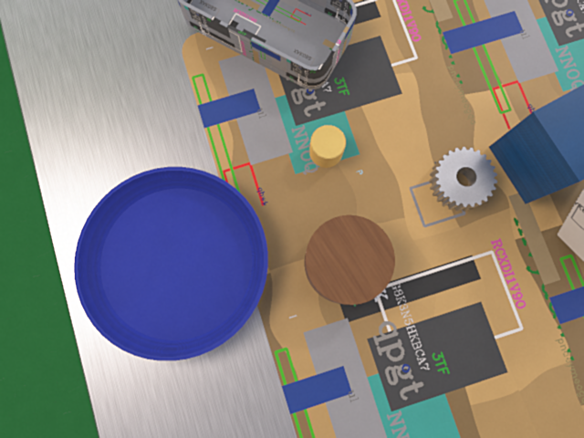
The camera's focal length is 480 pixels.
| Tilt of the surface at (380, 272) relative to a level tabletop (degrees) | 0 deg |
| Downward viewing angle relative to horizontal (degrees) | 80 deg |
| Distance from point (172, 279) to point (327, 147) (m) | 0.14 m |
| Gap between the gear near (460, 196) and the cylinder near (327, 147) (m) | 0.07 m |
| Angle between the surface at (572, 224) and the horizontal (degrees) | 90 deg |
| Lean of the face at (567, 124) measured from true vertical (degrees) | 90 deg |
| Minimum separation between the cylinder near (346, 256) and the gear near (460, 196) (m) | 0.05 m |
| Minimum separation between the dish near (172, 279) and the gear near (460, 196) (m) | 0.12 m |
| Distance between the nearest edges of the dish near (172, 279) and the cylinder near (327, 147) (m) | 0.06 m |
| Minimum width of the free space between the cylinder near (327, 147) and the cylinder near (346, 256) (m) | 0.04 m |
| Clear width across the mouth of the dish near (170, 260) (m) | 0.12 m |
